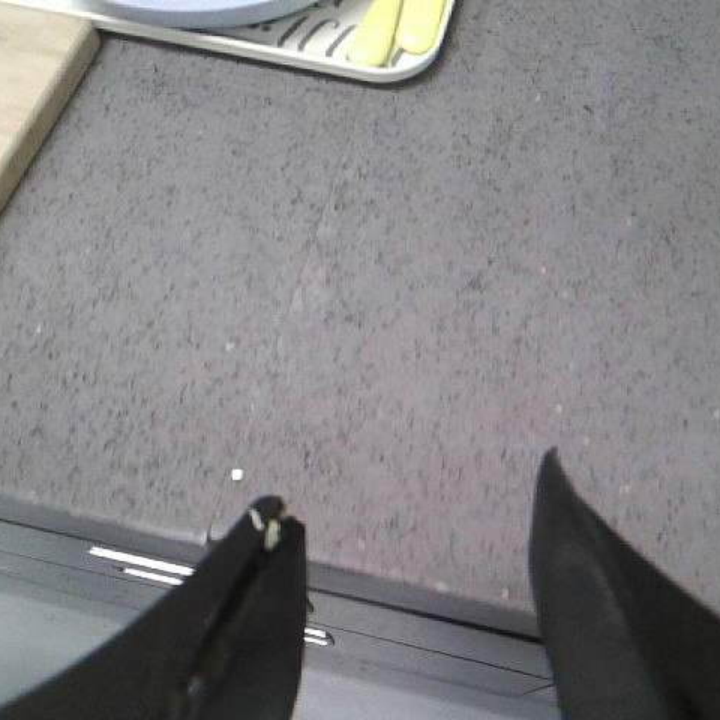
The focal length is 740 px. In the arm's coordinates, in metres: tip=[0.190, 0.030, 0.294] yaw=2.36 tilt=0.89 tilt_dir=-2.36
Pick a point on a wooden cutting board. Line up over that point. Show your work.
Wooden cutting board: pixel (5, 66)
Going straight down, the gripper lands at: (417, 682)
Offset right in the image ≈ -0.215 m
Offset up in the image ≈ 0.306 m
Image right, in the arm's axes = (cos(yaw), sin(yaw)) = (cos(2.36), sin(2.36)) = (-0.710, 0.704)
Image up, in the arm's axes = (-sin(yaw), cos(yaw)) = (-0.704, -0.710)
Move = offset right × image right + offset up × image up = -0.215 × (-0.710, 0.704) + 0.306 × (-0.704, -0.710) = (-0.063, -0.369) m
Goal = tip + move = (0.190, 0.030) + (-0.063, -0.369) = (0.127, -0.339) m
Distance to move = √((-0.063)² + (-0.369)²) = 0.374 m
Lined up already (within 0.02 m)? 0.374 ≥ 0.02, so no
